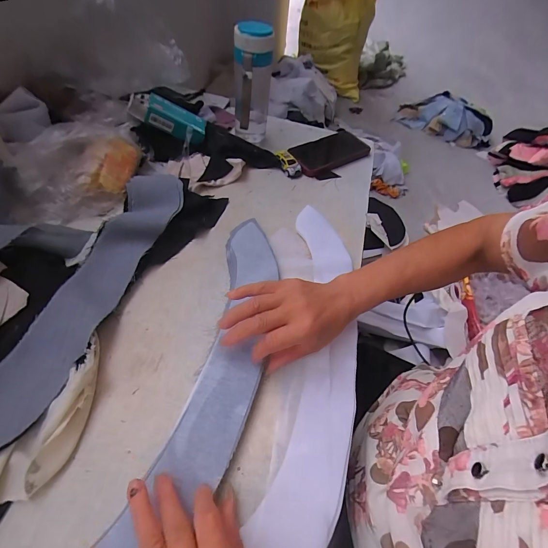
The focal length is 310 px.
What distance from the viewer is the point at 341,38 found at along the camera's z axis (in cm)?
157.9

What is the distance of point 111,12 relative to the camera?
16.57 inches

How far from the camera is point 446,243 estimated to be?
362 millimetres

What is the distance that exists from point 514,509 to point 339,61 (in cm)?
191.4

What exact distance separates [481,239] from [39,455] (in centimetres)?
48.4

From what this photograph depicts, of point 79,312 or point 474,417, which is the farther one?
point 79,312

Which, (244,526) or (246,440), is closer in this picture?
(244,526)

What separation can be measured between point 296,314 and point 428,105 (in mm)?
1732

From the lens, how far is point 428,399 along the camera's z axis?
0.297 m

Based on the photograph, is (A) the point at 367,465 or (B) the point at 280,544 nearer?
(B) the point at 280,544

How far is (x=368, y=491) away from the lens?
1.059ft

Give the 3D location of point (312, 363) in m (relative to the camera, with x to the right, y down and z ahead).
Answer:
(0.043, 0.100, 0.344)

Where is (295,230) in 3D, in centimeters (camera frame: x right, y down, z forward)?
(3.4, -6.8, 48.0)

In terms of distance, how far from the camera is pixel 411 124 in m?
1.609

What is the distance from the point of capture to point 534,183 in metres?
1.220

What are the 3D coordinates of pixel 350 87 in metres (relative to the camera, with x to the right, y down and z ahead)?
(0.425, -1.030, 1.704)

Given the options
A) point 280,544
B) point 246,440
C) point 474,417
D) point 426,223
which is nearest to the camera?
point 474,417

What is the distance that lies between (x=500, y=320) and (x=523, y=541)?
13.8 cm

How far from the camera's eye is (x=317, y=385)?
0.337 m

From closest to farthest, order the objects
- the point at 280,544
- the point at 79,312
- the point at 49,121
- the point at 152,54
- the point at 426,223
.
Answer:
the point at 280,544
the point at 79,312
the point at 49,121
the point at 152,54
the point at 426,223

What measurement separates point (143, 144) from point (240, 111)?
0.639ft

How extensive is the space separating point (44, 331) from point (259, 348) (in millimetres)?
227

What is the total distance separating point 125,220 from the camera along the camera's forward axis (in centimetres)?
41.2
